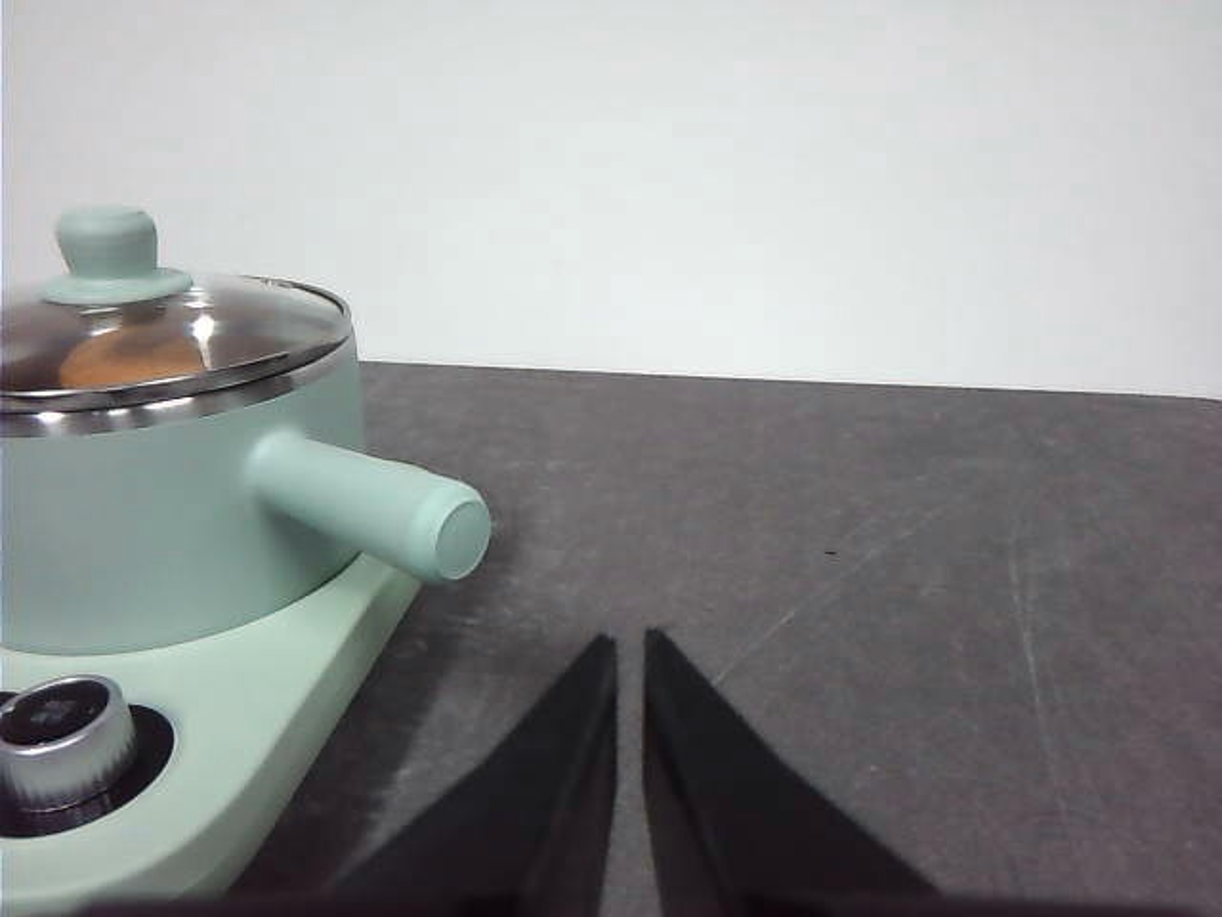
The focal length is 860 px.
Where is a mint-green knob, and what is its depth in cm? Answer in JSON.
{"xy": [107, 243], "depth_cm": 29.5}
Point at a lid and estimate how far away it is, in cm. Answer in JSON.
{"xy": [121, 333], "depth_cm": 28.1}
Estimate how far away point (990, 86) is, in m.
0.63
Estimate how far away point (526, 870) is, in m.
0.07
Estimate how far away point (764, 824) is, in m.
0.07
